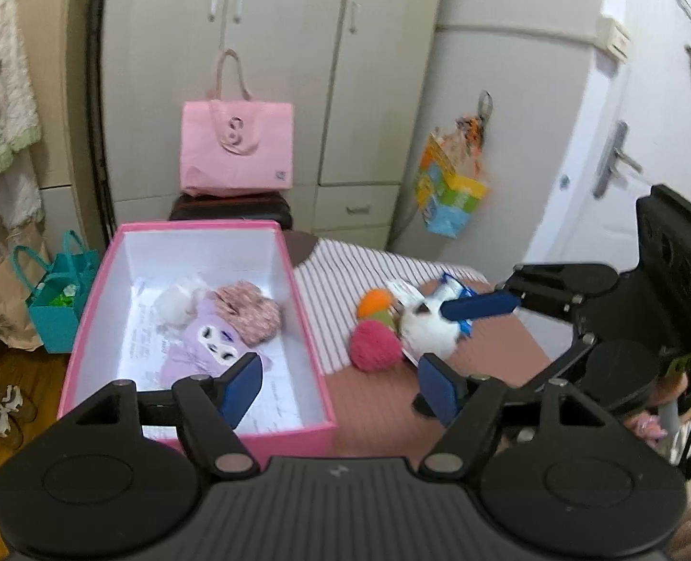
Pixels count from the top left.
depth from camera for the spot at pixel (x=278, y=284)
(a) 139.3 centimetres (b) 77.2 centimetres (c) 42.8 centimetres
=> (c)
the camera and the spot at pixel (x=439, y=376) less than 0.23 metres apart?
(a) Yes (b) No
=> (a)
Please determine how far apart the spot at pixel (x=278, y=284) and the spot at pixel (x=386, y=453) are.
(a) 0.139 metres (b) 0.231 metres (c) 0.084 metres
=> (b)
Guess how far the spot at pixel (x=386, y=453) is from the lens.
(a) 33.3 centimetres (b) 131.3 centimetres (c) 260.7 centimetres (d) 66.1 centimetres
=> (a)
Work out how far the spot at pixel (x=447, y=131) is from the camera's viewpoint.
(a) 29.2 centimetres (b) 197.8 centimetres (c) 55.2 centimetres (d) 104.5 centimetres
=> (d)
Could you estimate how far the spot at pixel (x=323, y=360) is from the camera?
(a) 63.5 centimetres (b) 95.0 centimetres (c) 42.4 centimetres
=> (c)
